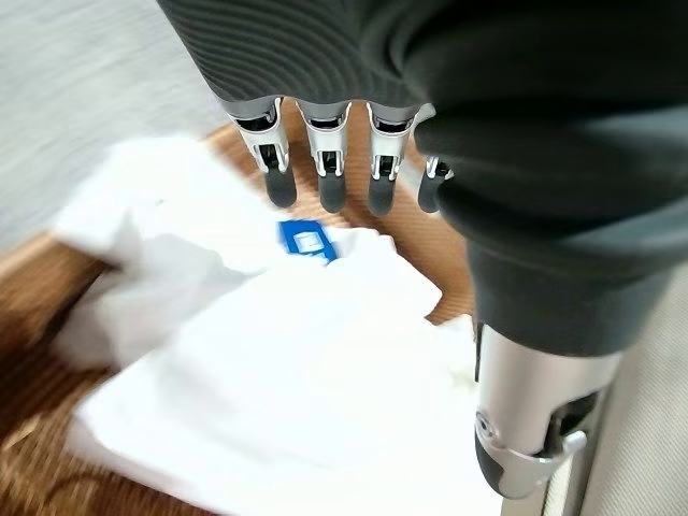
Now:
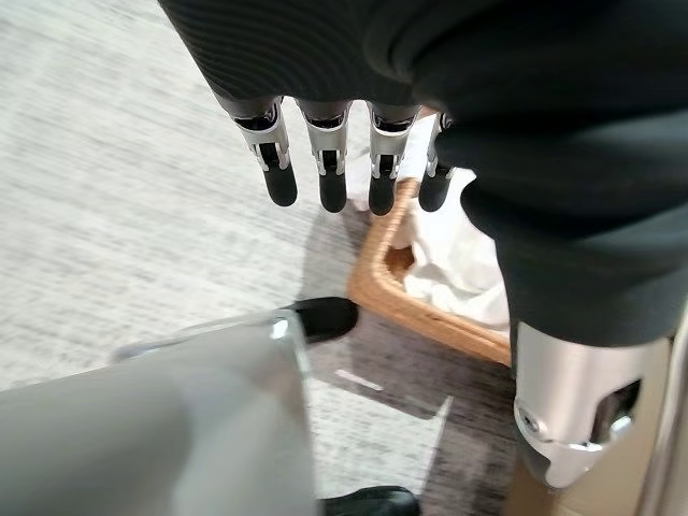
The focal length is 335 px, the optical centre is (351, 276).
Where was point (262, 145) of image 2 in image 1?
on the gripper
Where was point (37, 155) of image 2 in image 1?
out of view
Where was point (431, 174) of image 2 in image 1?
on the gripper
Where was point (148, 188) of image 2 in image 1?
out of view
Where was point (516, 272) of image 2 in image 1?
on the gripper
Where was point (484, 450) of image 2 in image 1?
out of view
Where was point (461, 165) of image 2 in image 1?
on the gripper
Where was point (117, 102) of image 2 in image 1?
out of view
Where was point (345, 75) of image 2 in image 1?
on the gripper
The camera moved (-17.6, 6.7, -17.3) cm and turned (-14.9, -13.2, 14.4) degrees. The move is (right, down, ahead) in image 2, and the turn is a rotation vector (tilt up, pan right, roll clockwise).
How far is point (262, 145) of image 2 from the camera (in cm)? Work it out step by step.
Match in image 1: it moves with the camera, so can't triangulate
Estimated depth: about 13.6 cm
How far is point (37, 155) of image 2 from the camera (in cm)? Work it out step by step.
Match in image 1: out of view, so can't triangulate
Estimated depth: about 50.6 cm
